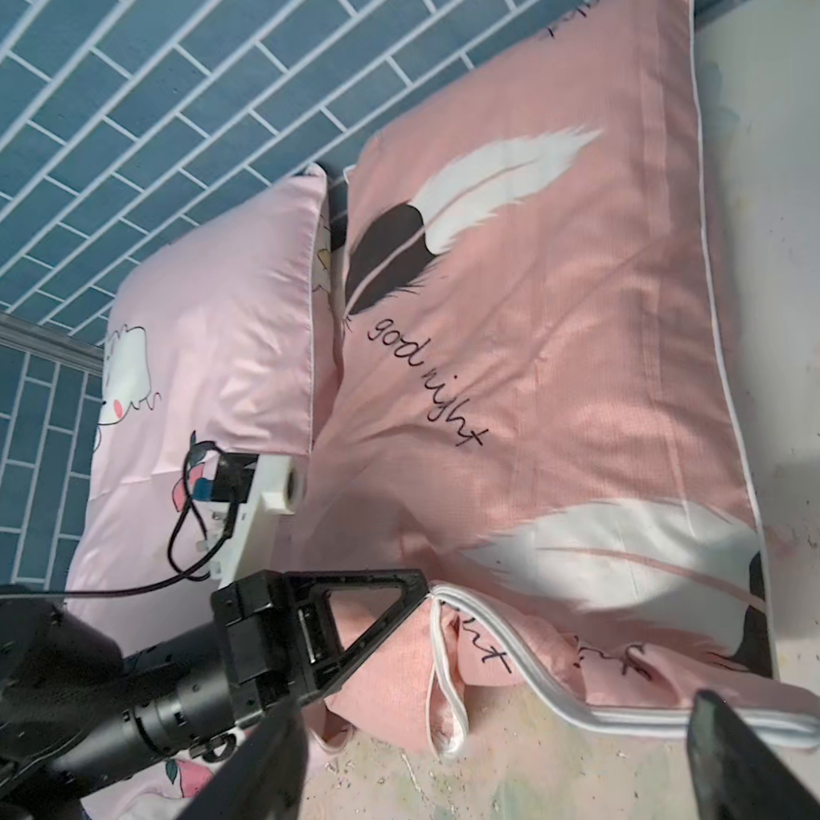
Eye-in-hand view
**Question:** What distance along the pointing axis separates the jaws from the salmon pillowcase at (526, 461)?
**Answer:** The salmon pillowcase at (526, 461): 24.3 centimeters.

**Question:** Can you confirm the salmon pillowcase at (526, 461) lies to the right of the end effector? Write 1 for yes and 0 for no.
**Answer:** 1

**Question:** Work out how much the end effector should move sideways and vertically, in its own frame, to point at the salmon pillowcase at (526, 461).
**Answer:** Go 3.1 centimeters right and 10.7 centimeters down.

